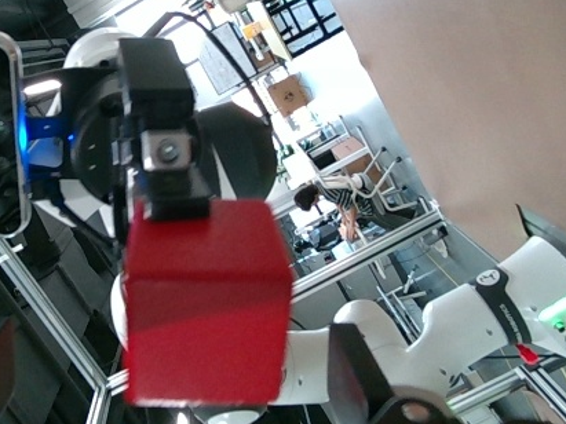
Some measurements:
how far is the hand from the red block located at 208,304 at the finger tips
2.8 centimetres.
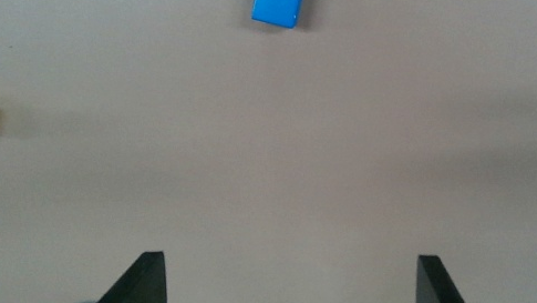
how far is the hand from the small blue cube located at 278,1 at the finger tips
37.3 centimetres.
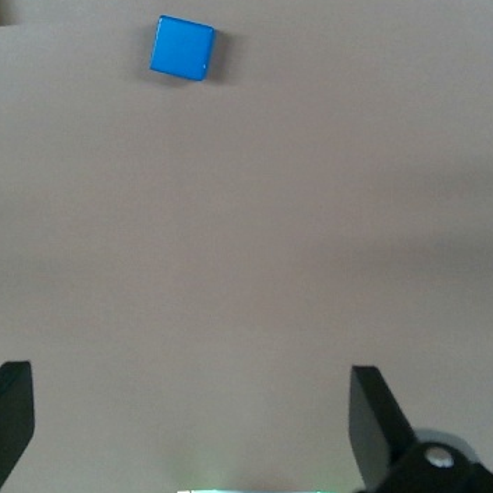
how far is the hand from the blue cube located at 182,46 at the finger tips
37.2 centimetres.
